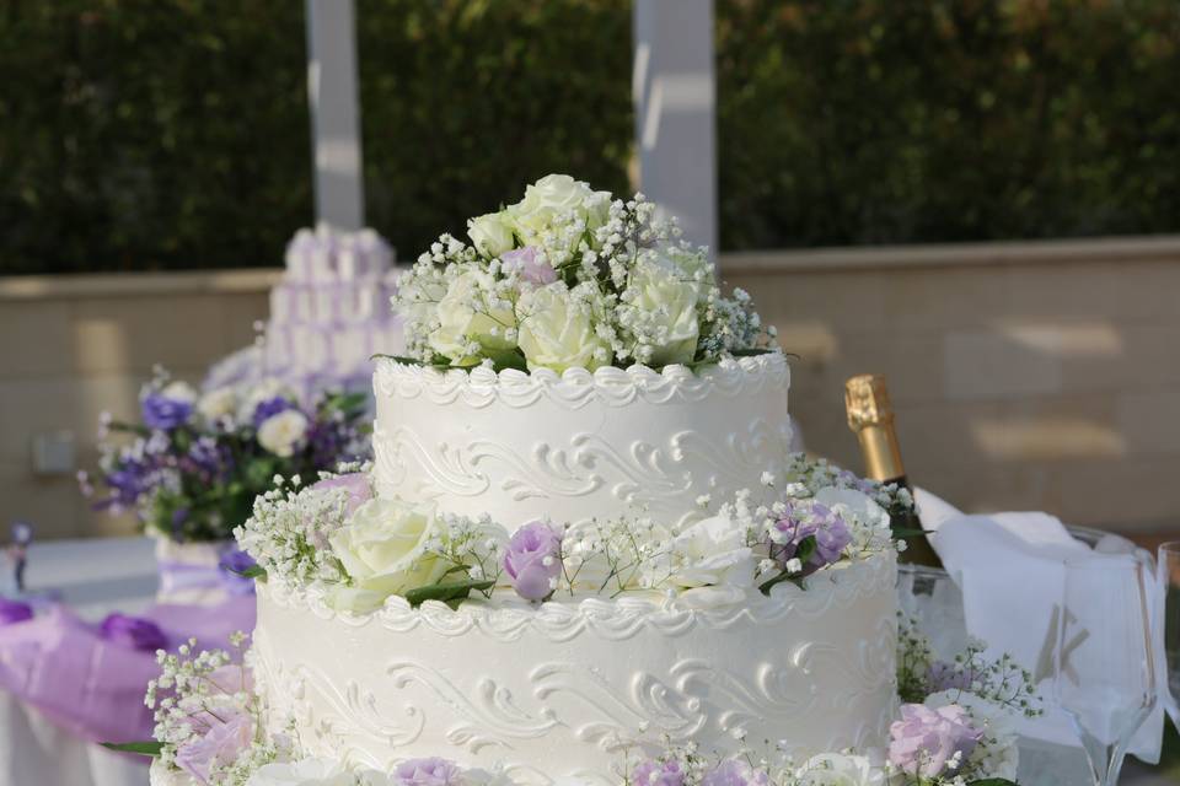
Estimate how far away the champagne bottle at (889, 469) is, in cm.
254.5
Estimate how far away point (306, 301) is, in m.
4.191
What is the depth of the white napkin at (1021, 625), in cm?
240.2
